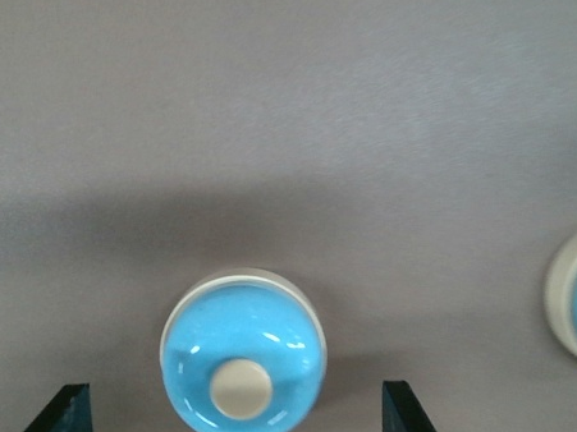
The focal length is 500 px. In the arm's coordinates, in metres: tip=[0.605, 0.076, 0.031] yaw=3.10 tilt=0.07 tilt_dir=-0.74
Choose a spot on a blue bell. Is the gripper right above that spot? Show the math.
Blue bell: pixel (242, 357)
Going straight down, the gripper lands at: (236, 391)
Offset right in the picture ≈ 0.003 m
Offset up in the picture ≈ 0.011 m
Picture right, in the arm's axes = (cos(yaw), sin(yaw)) = (cos(3.10), sin(3.10)) = (-0.999, 0.042)
Picture up, in the arm's axes = (-sin(yaw), cos(yaw)) = (-0.042, -0.999)
Move = offset right * picture right + offset up * picture up = 0.003 * (-0.999, 0.042) + 0.011 * (-0.042, -0.999) = (-0.003, -0.011) m
Target = tip + move = (0.605, 0.076) + (-0.003, -0.011) = (0.602, 0.065) m
Length of the move = sqrt((-0.003)^2 + (-0.011)^2) = 0.011 m
Lined up (within 0.02 m)? 0.011 < 0.02, so yes
